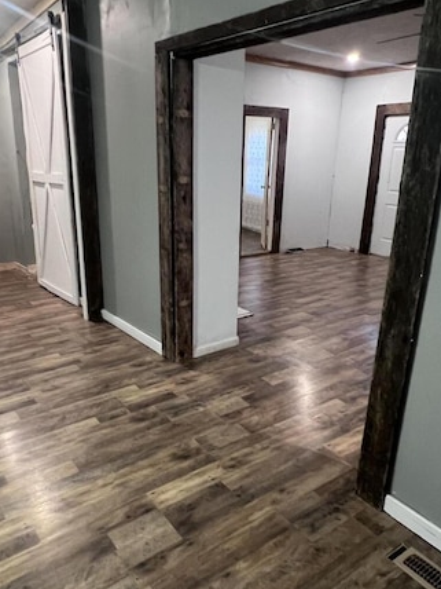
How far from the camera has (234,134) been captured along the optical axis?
3075mm

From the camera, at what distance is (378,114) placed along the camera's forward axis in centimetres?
675

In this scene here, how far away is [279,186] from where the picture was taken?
6.82 meters

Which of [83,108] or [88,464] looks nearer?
[88,464]

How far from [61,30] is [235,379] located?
9.63 feet

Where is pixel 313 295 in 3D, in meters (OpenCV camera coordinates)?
(0.99, 0.02, 4.96)

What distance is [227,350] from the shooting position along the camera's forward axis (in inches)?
137

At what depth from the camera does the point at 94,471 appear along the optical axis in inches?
82.0

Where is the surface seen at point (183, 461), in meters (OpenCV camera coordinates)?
(-0.19, 0.82, 2.18)

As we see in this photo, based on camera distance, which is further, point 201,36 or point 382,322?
point 201,36

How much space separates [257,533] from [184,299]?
1.64m

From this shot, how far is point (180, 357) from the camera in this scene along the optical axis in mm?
3194

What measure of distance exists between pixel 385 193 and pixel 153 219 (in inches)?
188

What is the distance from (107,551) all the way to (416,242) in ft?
5.30

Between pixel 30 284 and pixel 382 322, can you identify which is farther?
pixel 30 284

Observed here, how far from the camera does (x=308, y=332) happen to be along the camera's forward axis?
12.8 feet

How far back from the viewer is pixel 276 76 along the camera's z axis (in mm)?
6407

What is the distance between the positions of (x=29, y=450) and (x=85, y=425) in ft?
1.05

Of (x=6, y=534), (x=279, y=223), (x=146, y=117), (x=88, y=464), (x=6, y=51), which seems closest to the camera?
(x=6, y=534)

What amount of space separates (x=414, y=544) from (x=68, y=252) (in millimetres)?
3634

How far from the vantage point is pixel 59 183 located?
4159 mm

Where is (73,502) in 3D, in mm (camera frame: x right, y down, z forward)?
(-644, 904, 1890)

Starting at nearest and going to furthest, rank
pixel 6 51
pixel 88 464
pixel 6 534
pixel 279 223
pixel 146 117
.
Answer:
pixel 6 534, pixel 88 464, pixel 146 117, pixel 6 51, pixel 279 223
